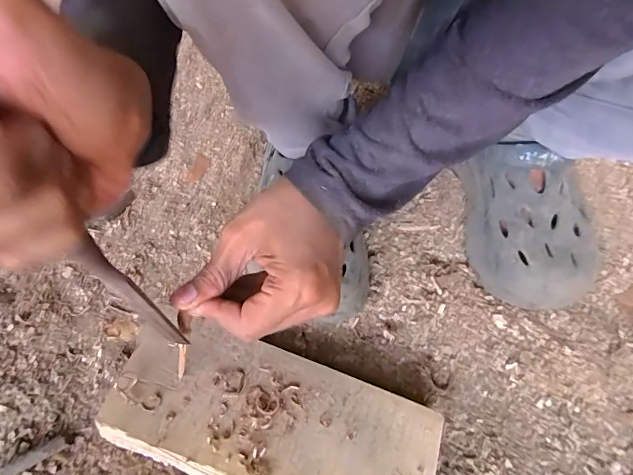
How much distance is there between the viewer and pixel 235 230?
10.08 inches

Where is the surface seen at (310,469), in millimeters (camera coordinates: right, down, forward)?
(-7, 170, 305)

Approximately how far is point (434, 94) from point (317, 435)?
0.845 ft

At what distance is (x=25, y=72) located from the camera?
11.0 centimetres

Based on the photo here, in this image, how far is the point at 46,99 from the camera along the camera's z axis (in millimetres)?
118

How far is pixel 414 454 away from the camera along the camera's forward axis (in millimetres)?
320

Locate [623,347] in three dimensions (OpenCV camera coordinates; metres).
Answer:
(0.280, 0.101, 0.421)

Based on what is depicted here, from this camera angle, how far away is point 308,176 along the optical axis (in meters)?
0.264

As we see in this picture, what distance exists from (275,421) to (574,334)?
0.293 metres

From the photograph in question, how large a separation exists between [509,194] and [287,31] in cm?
31.3

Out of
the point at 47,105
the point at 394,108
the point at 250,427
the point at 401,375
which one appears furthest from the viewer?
the point at 401,375

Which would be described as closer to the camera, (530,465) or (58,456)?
(58,456)

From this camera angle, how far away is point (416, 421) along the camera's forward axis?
0.334m

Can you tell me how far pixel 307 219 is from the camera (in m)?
0.255

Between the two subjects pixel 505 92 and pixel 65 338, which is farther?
pixel 65 338

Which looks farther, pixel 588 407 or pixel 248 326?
pixel 588 407

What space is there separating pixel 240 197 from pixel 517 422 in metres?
0.352

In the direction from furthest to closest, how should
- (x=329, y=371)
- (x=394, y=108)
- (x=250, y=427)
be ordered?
(x=329, y=371), (x=250, y=427), (x=394, y=108)

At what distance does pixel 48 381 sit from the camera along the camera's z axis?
13.76 inches

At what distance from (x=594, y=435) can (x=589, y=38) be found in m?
0.322

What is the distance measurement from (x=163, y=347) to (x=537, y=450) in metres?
0.327

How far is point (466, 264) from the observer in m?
0.454

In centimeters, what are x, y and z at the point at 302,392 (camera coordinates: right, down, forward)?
(-1.4, 12.6, 33.7)
